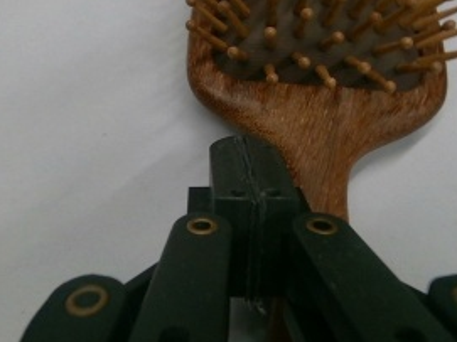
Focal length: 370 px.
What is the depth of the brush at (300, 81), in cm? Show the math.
Actual span ~ 6.8 cm
Edge pixels: (189, 81), (446, 81)
Span in pixels = 446 - 189 = 257 px
Distance from the camera = focal length * actual span / span in pixels = 370 * 6.8 / 257 = 9.8 cm
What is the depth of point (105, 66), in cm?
13.4
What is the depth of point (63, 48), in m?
0.138
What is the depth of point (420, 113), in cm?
9.5
